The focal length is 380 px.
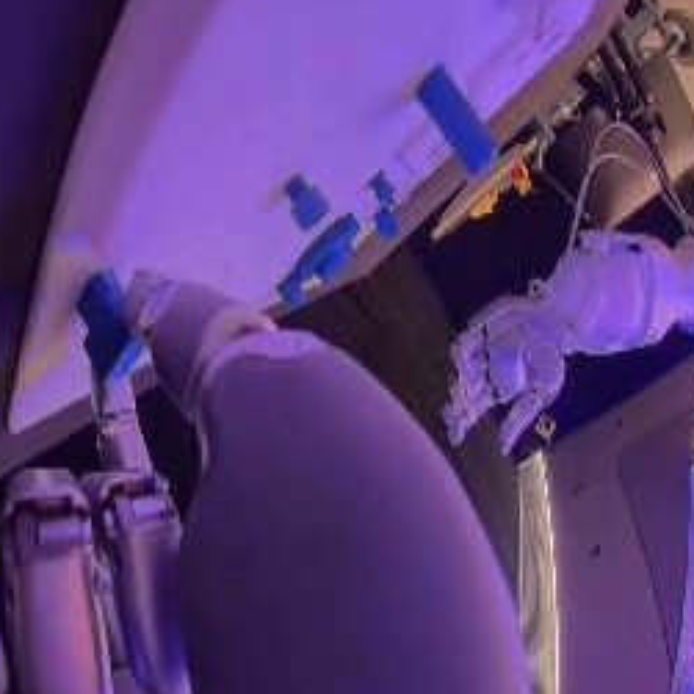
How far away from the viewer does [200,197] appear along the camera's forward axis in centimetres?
9.7

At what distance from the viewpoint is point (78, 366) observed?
136mm

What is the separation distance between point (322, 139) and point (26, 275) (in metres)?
0.10

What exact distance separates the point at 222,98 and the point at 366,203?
24.6 centimetres

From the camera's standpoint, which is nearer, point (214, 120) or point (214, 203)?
point (214, 120)

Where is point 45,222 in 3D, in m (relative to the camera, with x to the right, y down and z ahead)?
(-0.074, -0.030, 0.073)

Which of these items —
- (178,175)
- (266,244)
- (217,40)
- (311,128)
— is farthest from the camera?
(266,244)

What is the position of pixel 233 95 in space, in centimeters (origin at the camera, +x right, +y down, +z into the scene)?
(-2.1, -4.4, 7.3)

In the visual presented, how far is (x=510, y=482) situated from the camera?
2.48 meters

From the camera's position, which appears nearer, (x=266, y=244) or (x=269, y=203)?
(x=269, y=203)

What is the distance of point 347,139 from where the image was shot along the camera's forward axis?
0.464ft

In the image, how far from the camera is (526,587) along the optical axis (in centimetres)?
190.3

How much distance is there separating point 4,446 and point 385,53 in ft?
0.72

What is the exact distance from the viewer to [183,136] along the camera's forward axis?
70mm

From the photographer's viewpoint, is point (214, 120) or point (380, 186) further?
point (380, 186)

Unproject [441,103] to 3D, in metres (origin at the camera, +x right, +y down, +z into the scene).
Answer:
(0.043, -0.079, 0.147)

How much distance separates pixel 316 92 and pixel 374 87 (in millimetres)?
33

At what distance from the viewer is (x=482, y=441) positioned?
2.17 metres

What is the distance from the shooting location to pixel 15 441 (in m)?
0.14

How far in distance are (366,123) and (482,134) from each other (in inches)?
1.87

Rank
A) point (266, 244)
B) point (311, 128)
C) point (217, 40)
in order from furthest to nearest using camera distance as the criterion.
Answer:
point (266, 244) > point (311, 128) > point (217, 40)

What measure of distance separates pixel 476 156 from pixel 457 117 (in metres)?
0.01

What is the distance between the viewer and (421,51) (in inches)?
4.86
